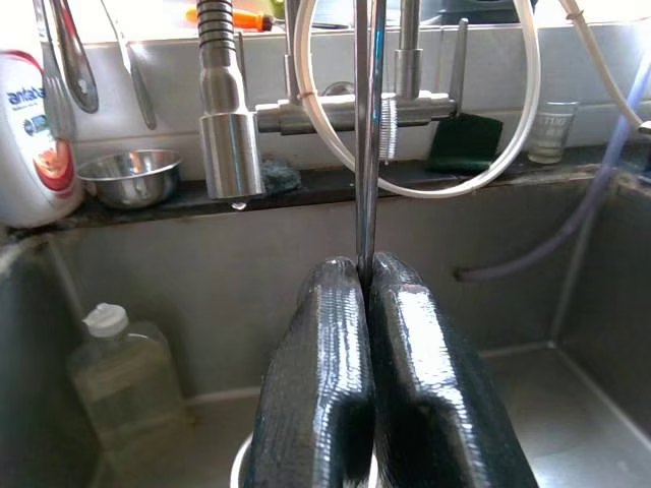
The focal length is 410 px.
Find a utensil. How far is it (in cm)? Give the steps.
Position in the image: (129, 180)
Edge pixels: (92, 185), (178, 174)
Span in pixels = sqrt((178 - 92)**2 + (185 - 174)**2) = 87 px
Real span ~ 6.9 cm
Depth = focal length * real span / span in pixels = 410 * 6.9 / 87 = 32.5 cm
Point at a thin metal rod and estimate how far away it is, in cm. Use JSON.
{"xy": [367, 190], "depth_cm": 8.7}
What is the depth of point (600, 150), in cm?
43.7
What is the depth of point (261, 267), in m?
0.388
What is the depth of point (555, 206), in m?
0.413
